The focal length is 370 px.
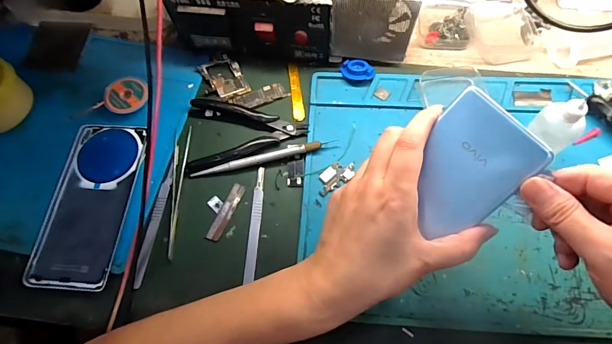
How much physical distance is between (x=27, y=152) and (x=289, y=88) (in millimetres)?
299

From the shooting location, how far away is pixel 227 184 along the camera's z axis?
36.6cm

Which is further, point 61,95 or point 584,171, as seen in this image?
point 61,95

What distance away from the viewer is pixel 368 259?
253 millimetres

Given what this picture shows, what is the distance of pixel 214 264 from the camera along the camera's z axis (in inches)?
13.29

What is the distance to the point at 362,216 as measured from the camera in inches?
10.31

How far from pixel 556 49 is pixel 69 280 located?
21.47 inches

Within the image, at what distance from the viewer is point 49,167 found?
430 millimetres

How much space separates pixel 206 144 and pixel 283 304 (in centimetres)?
19.7

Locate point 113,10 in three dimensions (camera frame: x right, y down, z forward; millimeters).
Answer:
(-224, -188, 439)

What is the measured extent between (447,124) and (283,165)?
16.4cm

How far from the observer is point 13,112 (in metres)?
0.40

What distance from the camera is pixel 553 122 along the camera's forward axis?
30.0 cm

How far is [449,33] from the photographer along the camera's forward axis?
413 mm

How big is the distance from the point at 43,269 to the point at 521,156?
408 mm

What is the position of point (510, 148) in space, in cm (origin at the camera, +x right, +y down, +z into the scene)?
(14.2, -1.6, 25.4)

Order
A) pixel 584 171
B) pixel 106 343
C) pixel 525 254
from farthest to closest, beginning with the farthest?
1. pixel 525 254
2. pixel 106 343
3. pixel 584 171

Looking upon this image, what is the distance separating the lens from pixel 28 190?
15.97 inches

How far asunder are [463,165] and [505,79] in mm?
180

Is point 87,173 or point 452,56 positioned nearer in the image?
point 87,173

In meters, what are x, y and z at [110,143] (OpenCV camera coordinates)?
(-0.206, -0.030, 0.396)

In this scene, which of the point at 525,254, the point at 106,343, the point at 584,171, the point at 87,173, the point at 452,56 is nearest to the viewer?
the point at 584,171
